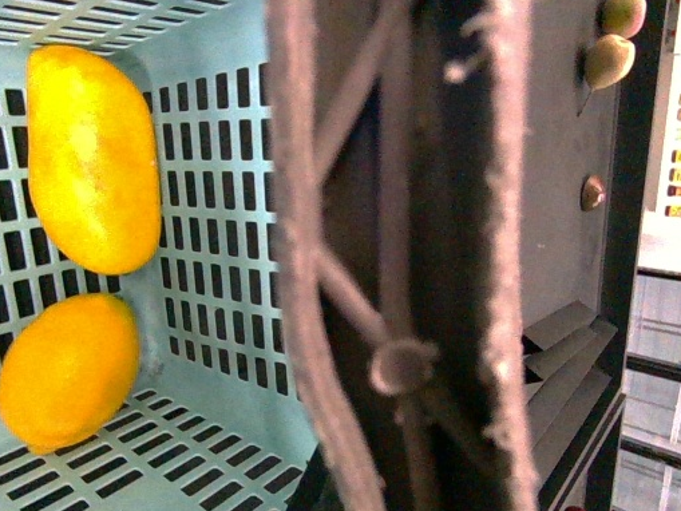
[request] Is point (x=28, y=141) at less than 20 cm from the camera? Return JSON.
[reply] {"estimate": false}
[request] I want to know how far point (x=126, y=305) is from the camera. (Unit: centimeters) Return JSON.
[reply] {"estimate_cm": 31.7}
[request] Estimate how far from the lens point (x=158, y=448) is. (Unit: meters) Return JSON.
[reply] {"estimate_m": 0.296}
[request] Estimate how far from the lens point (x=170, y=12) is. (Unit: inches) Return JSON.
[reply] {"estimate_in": 10.0}
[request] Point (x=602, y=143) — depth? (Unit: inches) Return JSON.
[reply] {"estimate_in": 45.0}
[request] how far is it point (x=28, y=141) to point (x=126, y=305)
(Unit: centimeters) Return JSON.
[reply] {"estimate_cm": 10.5}
